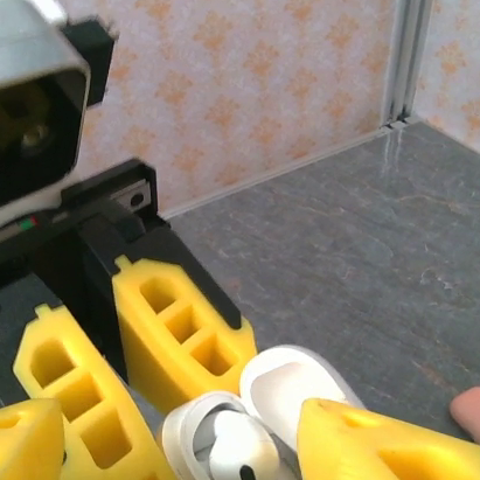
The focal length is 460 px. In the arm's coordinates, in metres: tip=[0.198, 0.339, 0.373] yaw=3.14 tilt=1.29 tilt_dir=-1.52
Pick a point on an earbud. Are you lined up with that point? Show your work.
Earbud: at (243, 461)
Where the gripper would land if lowered straight down: (190, 442)
Gap right in the image ≈ 0.011 m
Gap up in the image ≈ -0.006 m
Image right, in the arm's axes = (cos(yaw), sin(yaw)) = (cos(3.14), sin(3.14)) = (-1.000, 0.002)
Image up, in the arm's axes = (-sin(yaw), cos(yaw)) = (-0.002, -1.000)
Move = gap right × image right + gap up × image up = 0.011 × (-1.000, 0.002) + (-0.006) × (-0.002, -1.000) = (-0.011, 0.006) m
Goal = tip + move = (0.198, 0.339) + (-0.011, 0.006) = (0.187, 0.345) m
Distance to move = √((-0.011)² + 0.006²) = 0.013 m
Lined up (within 0.02 m)? 0.013 < 0.02, so yes
